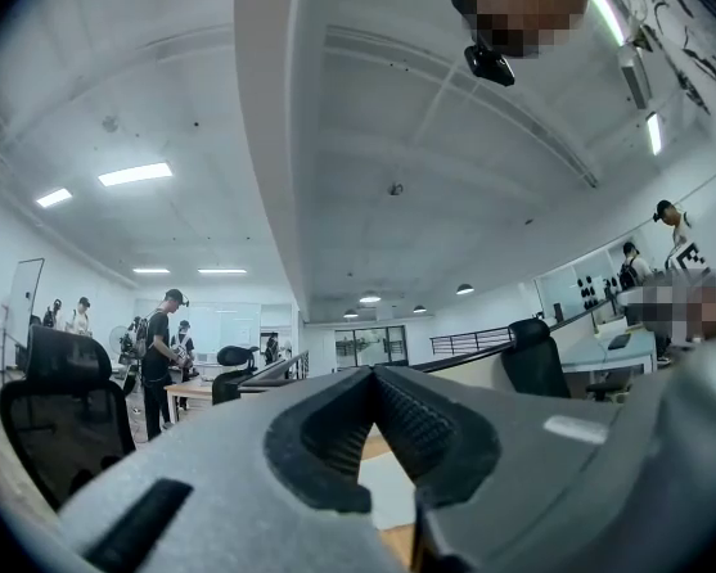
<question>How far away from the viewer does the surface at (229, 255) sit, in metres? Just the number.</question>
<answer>4.705</answer>
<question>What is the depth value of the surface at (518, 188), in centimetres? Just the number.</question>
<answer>283.7</answer>
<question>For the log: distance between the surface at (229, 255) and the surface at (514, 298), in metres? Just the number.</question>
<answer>8.222</answer>
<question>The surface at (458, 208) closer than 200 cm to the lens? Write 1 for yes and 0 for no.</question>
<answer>0</answer>
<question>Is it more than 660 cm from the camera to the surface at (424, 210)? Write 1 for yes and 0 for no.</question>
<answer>0</answer>
